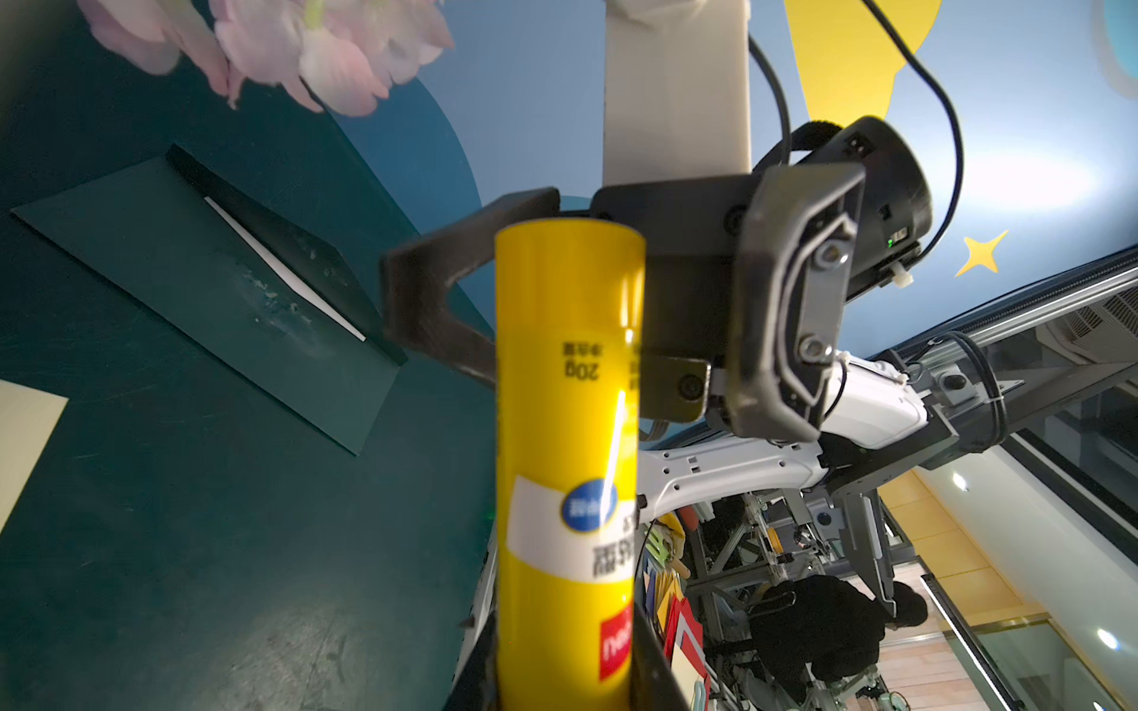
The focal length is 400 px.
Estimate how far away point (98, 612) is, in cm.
17.8
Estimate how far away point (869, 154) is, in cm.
17.0
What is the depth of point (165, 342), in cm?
24.1
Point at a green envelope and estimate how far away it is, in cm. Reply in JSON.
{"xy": [136, 223], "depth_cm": 25.3}
